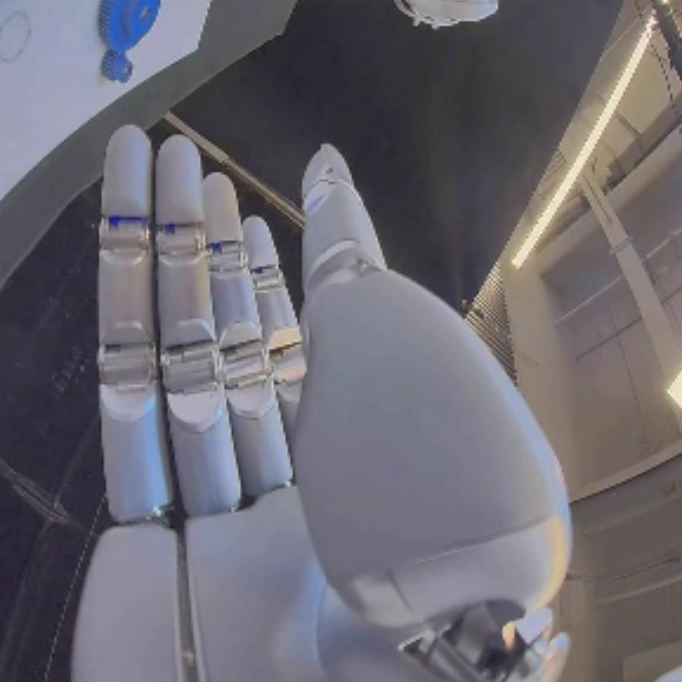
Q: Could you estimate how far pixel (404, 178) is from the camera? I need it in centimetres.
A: 110.6 cm
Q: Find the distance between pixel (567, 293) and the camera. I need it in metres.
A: 2.517 m
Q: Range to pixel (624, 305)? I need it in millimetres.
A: 2099 mm
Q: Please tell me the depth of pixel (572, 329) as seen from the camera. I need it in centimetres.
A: 247.5 cm
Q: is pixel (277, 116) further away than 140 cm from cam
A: No
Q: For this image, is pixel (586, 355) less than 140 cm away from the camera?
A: No
